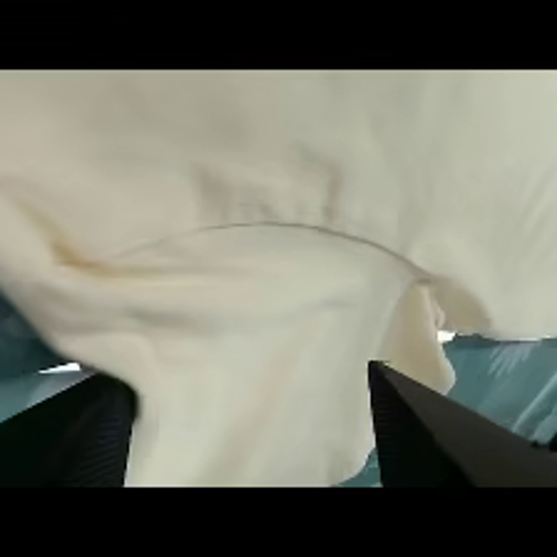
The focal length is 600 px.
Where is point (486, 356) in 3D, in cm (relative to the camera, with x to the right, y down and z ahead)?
(13.8, 4.2, 36.4)

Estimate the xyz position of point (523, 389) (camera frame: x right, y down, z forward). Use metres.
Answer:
(0.198, 0.076, 0.448)

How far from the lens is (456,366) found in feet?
1.114

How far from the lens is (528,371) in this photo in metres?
0.433

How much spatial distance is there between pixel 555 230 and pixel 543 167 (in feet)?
0.189

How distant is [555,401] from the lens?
0.526m

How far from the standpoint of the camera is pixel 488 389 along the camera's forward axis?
1.305 ft

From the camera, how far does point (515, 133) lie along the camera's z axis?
0.814 feet

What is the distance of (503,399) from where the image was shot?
0.431 metres

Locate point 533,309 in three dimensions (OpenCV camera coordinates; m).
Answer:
(0.169, 0.013, 0.368)

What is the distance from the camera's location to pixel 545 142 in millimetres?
267

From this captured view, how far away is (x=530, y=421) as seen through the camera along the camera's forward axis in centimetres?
51.1

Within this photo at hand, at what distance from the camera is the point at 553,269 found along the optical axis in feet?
1.160
